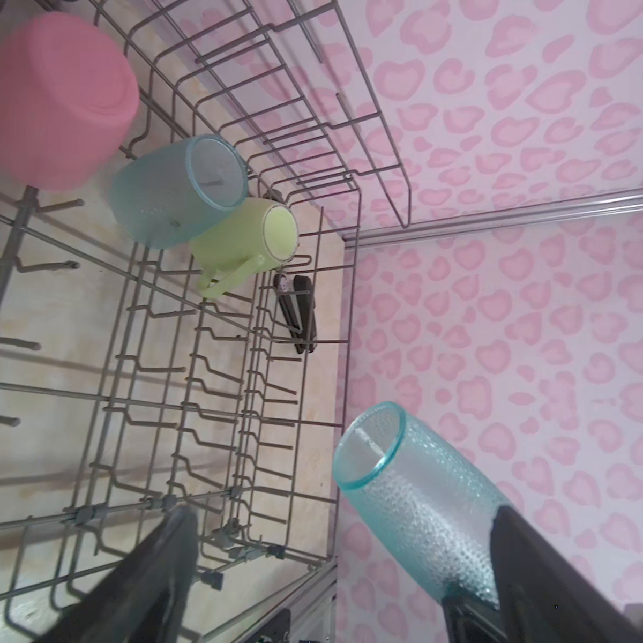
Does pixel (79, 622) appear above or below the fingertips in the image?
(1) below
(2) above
(1)
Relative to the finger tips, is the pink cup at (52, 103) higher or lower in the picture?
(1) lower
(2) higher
(2)
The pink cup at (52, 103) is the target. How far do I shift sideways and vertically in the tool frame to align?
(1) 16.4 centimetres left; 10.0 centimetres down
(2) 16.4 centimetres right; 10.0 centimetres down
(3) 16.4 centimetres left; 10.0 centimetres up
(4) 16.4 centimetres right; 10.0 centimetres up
(3)
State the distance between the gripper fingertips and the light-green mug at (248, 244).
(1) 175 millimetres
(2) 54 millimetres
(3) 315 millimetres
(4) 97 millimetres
(3)
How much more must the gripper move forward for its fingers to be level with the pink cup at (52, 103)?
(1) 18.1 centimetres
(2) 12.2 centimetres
(1)
